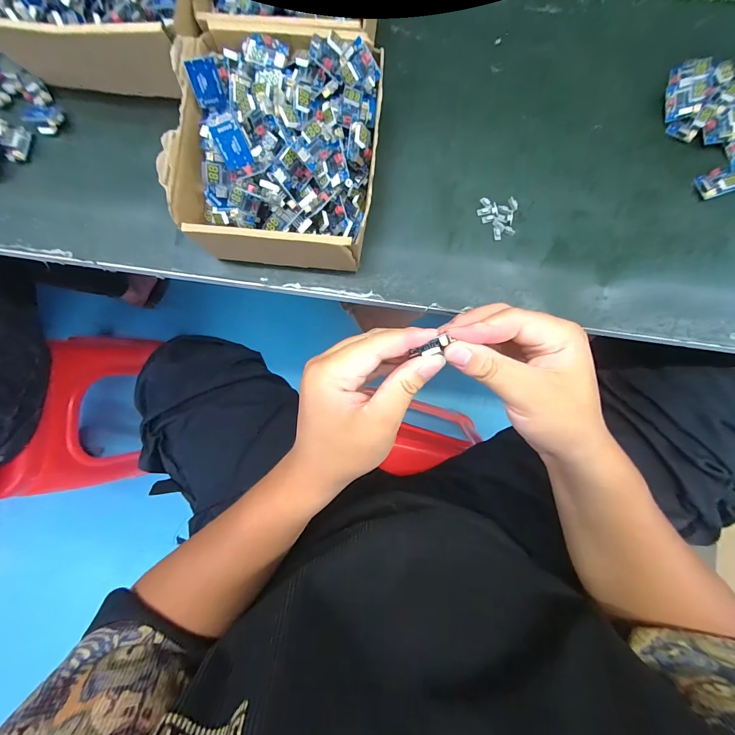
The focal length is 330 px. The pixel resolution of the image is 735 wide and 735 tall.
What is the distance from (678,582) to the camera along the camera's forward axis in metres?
0.259

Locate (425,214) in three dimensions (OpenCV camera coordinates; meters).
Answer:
(0.052, -0.138, 0.302)

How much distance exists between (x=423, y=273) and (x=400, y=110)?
0.152 m

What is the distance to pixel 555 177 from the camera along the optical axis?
0.293 meters

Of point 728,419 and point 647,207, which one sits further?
point 728,419

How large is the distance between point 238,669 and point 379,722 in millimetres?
98

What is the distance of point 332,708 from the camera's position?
0.218 m

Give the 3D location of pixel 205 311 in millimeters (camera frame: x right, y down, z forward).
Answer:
(-635, -221, 1312)

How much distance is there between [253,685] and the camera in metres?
0.210

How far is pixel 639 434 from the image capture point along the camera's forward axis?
366mm

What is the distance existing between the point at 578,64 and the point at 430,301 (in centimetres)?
25.5

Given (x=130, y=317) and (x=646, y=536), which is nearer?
(x=646, y=536)

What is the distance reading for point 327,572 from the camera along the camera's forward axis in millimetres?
271

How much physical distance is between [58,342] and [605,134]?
3.081 feet

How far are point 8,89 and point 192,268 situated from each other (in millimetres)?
242

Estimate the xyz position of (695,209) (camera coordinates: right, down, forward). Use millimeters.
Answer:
(293, -141, 298)

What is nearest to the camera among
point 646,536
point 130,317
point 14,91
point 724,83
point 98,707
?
point 98,707

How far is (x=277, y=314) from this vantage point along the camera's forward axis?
1433 millimetres

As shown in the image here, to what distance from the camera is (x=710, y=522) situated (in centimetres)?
34.7

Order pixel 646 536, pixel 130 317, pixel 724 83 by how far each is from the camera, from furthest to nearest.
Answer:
pixel 130 317
pixel 724 83
pixel 646 536

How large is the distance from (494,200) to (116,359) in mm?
897

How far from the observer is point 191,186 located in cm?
26.8
